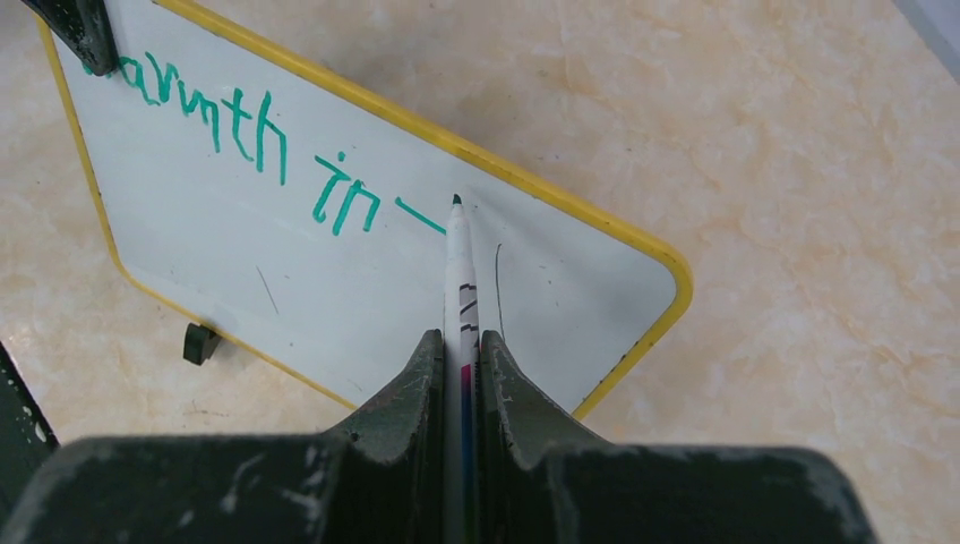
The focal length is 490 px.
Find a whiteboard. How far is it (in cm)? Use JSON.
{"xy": [274, 184], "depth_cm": 22.2}
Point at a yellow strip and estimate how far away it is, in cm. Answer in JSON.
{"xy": [468, 152], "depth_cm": 17.7}
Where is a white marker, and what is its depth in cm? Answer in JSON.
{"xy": [461, 323], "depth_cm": 13.3}
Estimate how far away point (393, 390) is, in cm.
9.5
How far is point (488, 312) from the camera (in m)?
0.221
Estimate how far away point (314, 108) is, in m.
0.189
